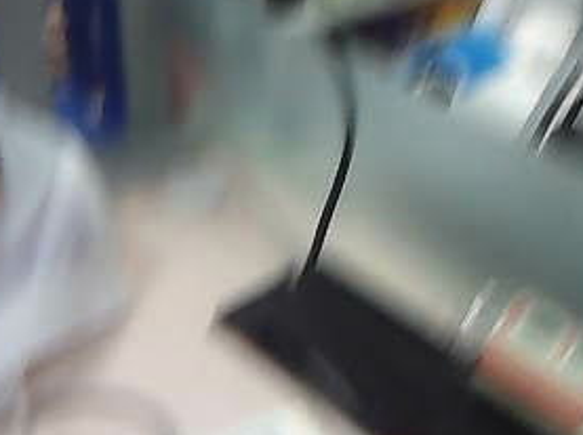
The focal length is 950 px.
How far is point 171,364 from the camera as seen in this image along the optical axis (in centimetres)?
69.5

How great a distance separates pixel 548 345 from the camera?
611 millimetres

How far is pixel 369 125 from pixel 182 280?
0.189m

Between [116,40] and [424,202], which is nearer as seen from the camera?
[424,202]

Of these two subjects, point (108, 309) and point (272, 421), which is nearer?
point (272, 421)

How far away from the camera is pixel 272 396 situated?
2.193 feet

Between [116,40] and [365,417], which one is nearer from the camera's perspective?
[365,417]

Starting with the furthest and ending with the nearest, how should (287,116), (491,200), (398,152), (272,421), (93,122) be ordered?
(93,122) → (287,116) → (398,152) → (491,200) → (272,421)

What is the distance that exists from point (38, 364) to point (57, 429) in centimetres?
6.2

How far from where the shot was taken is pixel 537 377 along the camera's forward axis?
60.6 centimetres

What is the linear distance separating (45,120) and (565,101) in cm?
43.5

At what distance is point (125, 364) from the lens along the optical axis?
2.283ft

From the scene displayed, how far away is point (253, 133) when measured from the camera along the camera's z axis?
867 mm

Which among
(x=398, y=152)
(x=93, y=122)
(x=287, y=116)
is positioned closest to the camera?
(x=398, y=152)

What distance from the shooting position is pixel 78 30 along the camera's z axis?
33.72 inches

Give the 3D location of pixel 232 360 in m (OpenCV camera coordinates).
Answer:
(-0.040, 0.101, 0.697)

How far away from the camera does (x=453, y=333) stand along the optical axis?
2.341ft

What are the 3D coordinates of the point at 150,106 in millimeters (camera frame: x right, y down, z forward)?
(-129, -105, 924)

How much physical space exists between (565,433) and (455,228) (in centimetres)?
17.7

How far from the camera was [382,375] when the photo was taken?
667 millimetres

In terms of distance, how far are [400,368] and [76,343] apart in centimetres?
22.8

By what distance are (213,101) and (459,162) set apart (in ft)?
0.959

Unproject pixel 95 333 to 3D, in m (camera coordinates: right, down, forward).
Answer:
(-0.136, 0.082, 0.722)
